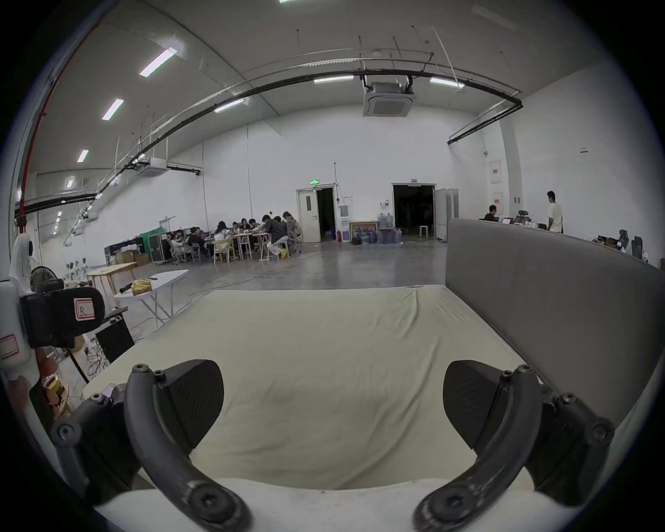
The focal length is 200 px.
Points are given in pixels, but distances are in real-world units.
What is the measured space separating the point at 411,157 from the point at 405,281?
5.504m

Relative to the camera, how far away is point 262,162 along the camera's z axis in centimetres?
674.9

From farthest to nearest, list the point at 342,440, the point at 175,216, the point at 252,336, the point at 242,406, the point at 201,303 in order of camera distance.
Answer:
1. the point at 175,216
2. the point at 201,303
3. the point at 252,336
4. the point at 242,406
5. the point at 342,440

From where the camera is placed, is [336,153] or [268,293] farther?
[336,153]

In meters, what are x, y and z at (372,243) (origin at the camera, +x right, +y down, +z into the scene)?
(1.325, -0.751, 6.445)

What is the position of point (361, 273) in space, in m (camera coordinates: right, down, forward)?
(0.531, 0.133, 3.575)

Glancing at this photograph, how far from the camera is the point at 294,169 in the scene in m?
6.736

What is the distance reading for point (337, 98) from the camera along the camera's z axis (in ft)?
17.435

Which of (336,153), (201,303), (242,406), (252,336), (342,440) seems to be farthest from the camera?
(336,153)

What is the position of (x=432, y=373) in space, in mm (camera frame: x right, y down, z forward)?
(365, 389, 588)

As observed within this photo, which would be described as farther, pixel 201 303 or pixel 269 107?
pixel 269 107

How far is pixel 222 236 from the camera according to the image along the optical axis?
497.1 centimetres

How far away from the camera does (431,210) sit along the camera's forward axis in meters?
6.841

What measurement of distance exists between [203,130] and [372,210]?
7.715 meters

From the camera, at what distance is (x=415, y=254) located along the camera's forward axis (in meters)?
4.725

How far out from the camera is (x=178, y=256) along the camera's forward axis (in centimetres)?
588.8

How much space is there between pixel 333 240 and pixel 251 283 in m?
4.713

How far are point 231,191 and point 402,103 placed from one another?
23.103 feet

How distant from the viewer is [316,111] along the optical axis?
5.993 m

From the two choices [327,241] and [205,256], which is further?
[327,241]

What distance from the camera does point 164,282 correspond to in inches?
43.99

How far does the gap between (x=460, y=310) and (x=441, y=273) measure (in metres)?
2.575

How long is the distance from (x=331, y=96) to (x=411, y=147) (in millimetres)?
3442
